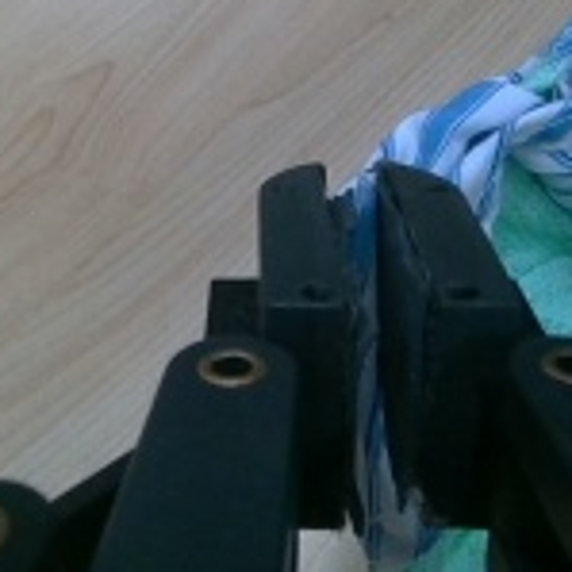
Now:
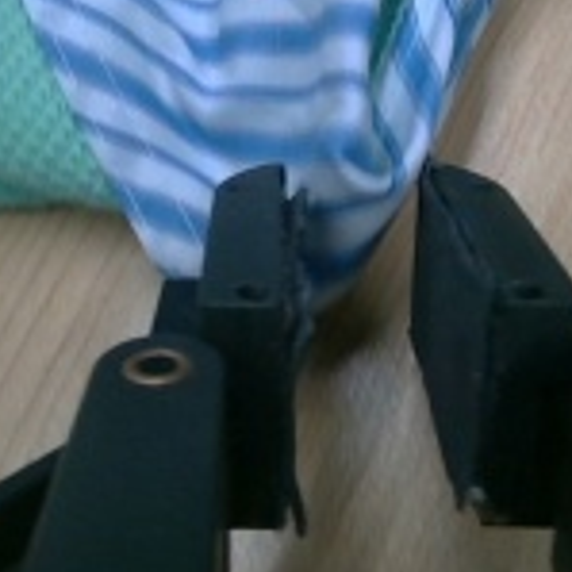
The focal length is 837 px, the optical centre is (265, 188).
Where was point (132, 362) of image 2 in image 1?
on the gripper
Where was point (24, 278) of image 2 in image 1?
out of view
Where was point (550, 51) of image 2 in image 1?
out of view
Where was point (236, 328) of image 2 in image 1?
on the gripper
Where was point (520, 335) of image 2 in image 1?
on the gripper
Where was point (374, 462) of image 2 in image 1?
out of view
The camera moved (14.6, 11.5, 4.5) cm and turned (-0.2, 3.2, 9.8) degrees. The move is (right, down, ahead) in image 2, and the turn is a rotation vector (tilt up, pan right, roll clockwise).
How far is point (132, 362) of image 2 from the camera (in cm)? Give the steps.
In image 1: it moves with the camera, so can't triangulate
Depth by eye ≈ 7.0 cm
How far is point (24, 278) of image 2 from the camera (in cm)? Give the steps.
In image 1: out of view, so can't triangulate
Depth by eye ≈ 12.9 cm
